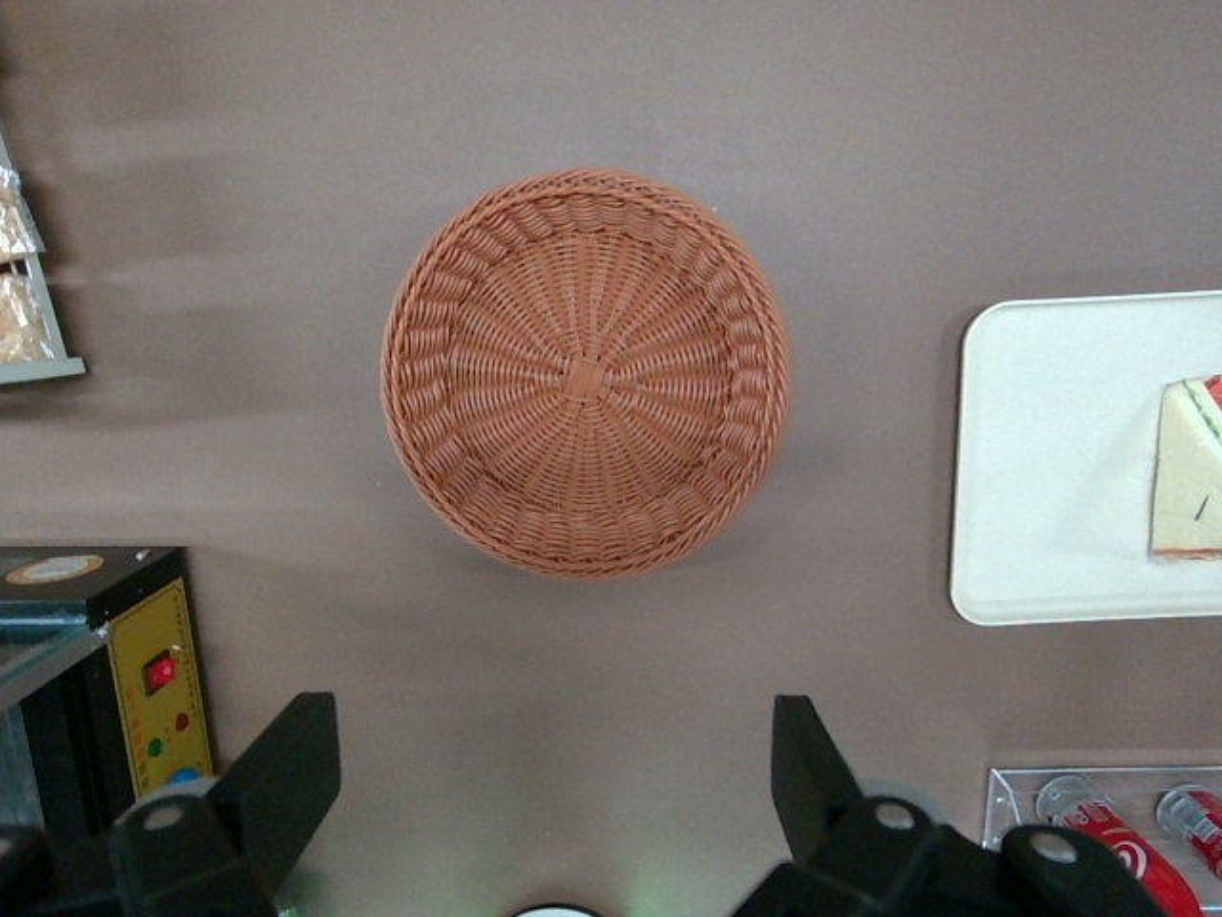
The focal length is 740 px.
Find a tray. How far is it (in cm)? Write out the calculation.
Location: (1051, 457)
Edge pixels: (1086, 298), (1086, 619)
Size in pixels = 619 - 298 = 321 px
Actual size ≈ 26.5 cm
Distance = focal length * actual size / size in pixels = 740 * 26.5 / 321 = 61.1 cm
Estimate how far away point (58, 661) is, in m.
0.482
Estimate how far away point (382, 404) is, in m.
0.534
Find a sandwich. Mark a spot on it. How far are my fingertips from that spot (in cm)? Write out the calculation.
Where the fingertips would meet: pixel (561, 705), depth ≈ 16.3 cm
Sandwich: pixel (1188, 476), depth ≈ 58.4 cm
Forward = object depth - fingertip depth = 58.4 - 16.3 = 42.1 cm
Right of the fingertips ≈ 46.6 cm
Down from the fingertips ≈ -4.6 cm
Total distance = sqrt(forward^2 + right^2 + down^2) = sqrt(42.1^2 + 46.6^2 + (-4.6)^2) = 63.0 cm
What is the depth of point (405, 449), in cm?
54.5
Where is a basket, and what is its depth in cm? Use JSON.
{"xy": [583, 373], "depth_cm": 57.1}
